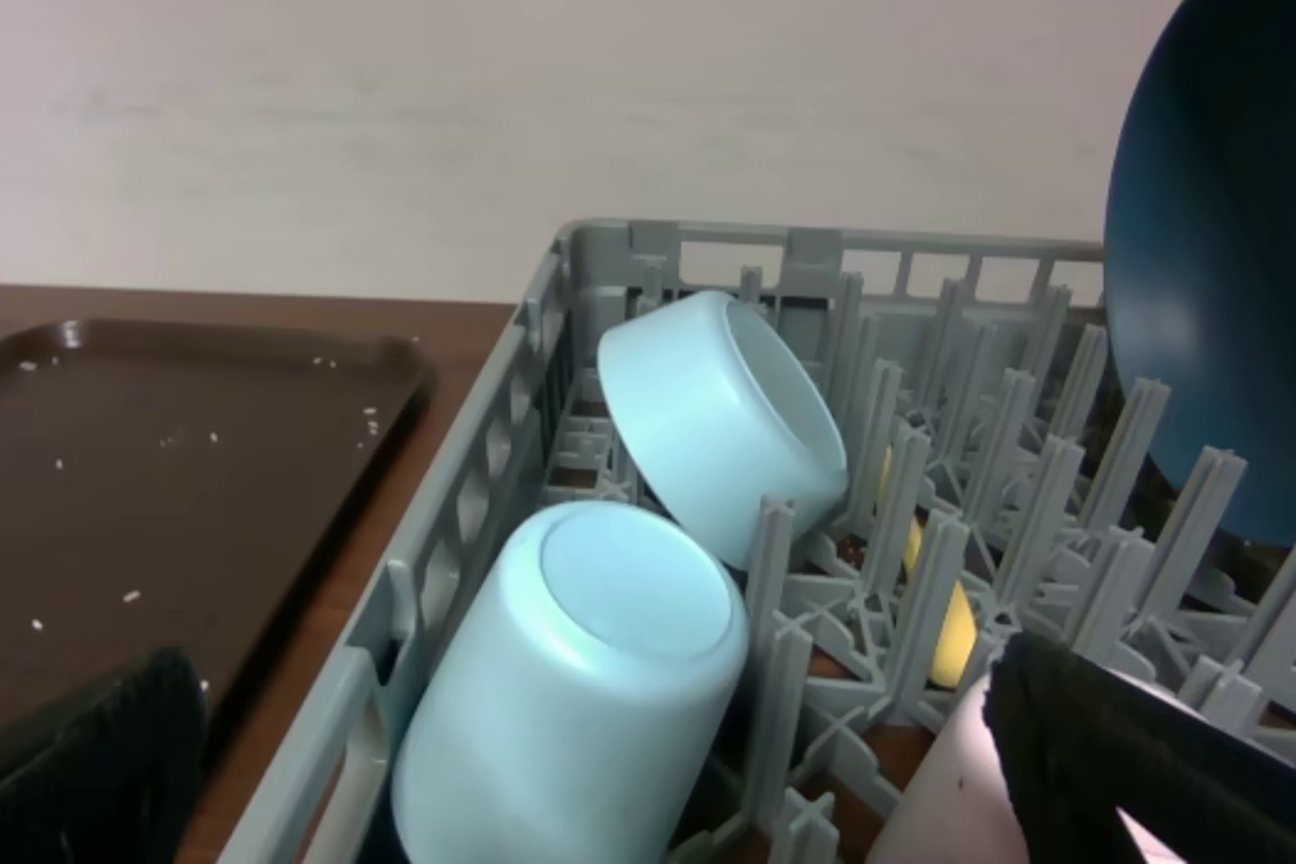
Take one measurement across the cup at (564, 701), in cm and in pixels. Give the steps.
True span: about 6.1 cm
Edge pixels: (447, 651), (703, 762)
Span in pixels = sqrt((703 - 447)^2 + (762 - 651)^2) = 279 px
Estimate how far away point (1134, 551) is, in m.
0.247
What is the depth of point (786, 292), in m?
0.488
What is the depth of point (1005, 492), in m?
0.383
